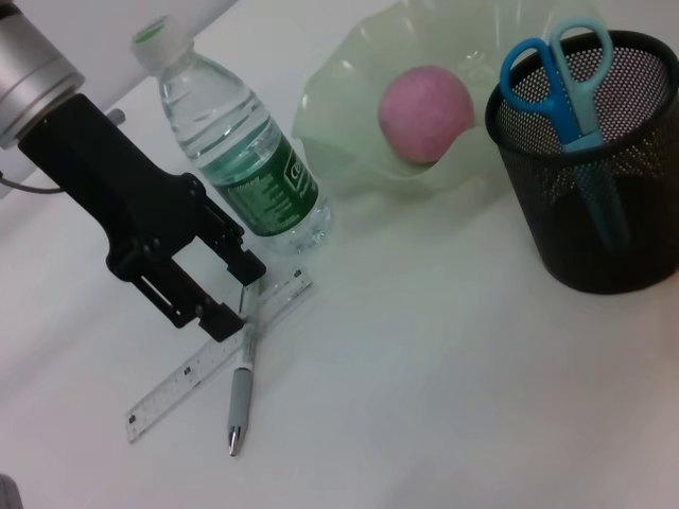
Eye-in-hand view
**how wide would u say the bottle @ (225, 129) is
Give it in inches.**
About 2.3 inches across.

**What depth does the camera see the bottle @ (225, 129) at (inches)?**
Roughly 15.6 inches.

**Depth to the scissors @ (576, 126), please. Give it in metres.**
That's 0.312 metres.

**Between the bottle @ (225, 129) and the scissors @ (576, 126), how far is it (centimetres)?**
Straight line: 20.4 centimetres.

